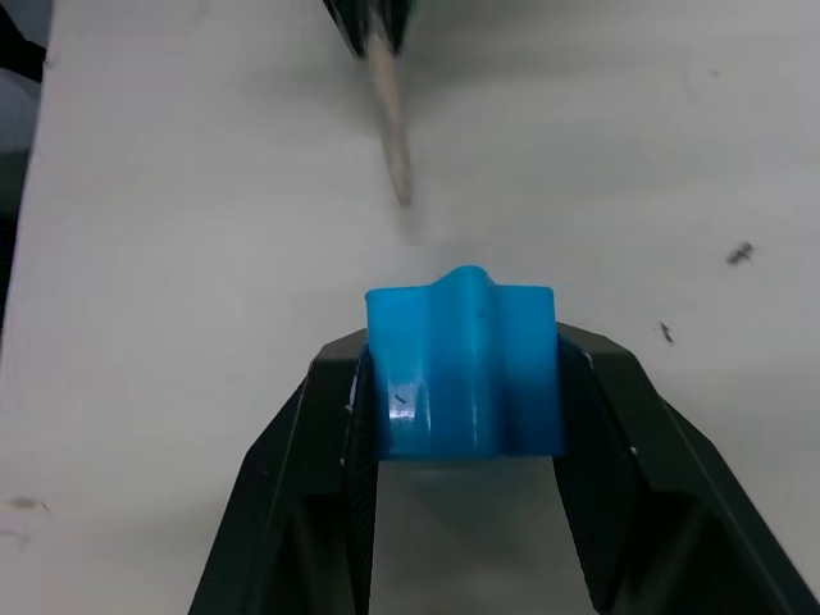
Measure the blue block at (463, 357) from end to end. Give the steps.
Actual span ≈ 2.9 cm
Edge pixels: (458, 269), (469, 457)
Span in the image = sqrt((469 - 458)^2 + (457 - 269)^2) = 188 px
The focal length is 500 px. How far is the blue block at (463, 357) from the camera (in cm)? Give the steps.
Depth = focal length * actual span / span in the image = 500 * 2.9 / 188 = 7.7 cm
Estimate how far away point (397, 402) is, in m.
0.079
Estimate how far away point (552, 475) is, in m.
0.089
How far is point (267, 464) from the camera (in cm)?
6.3
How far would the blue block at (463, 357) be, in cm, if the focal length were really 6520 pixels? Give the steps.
Depth = focal length * actual span / span in the image = 6520 * 2.9 / 188 = 100.6 cm
